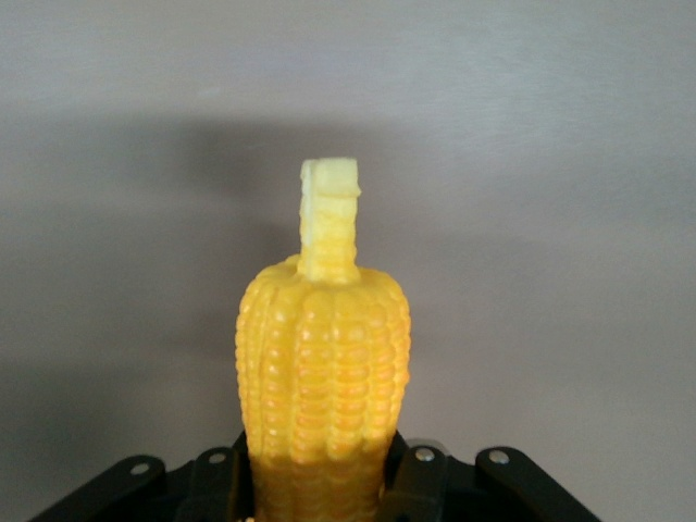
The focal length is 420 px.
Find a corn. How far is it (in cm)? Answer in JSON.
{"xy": [322, 339], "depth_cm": 10.4}
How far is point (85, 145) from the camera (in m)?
0.20
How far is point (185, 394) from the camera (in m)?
0.24
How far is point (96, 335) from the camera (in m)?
0.23
